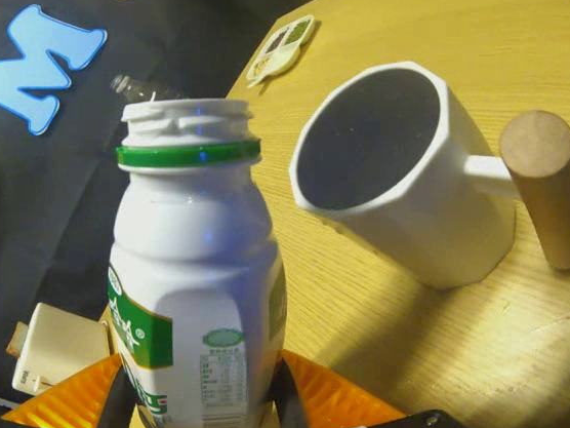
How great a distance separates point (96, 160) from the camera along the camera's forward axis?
2.196 ft

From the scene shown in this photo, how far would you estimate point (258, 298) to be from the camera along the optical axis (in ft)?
0.290

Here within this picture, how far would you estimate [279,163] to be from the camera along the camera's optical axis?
0.383 m

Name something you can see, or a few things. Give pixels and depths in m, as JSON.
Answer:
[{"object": "tabletop", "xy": [466, 374], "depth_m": 0.127}, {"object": "white plastic juice bottle", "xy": [196, 292], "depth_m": 0.079}]

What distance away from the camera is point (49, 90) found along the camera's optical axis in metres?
0.583

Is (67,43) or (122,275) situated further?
(67,43)

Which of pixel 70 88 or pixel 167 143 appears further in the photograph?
pixel 70 88

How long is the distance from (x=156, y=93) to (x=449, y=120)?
41.8cm

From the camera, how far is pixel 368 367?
0.170 metres

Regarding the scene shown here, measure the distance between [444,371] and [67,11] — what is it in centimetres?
99.2

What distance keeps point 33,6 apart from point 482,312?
1.028 m

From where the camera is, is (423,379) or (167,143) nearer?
(167,143)

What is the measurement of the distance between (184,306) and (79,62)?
2.692 ft

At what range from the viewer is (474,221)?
0.375ft

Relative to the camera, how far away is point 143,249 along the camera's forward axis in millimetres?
78

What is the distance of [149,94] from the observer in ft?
1.333

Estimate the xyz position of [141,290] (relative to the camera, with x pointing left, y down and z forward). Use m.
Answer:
(0.036, 0.023, 0.078)

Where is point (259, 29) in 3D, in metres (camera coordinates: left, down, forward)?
(0.041, -0.612, 0.836)
